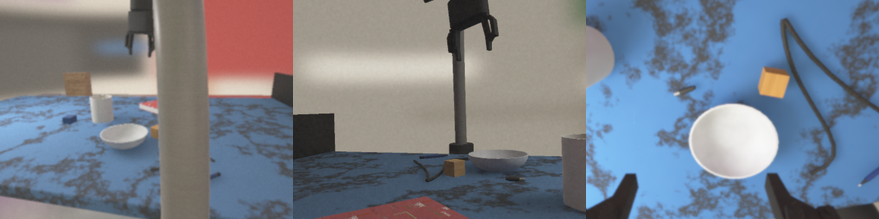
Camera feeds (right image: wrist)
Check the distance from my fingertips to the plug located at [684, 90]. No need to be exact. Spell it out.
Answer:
Ten inches
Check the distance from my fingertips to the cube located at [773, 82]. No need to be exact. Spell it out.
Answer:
Nine inches
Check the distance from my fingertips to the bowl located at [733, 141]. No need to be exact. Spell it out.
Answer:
Eleven inches
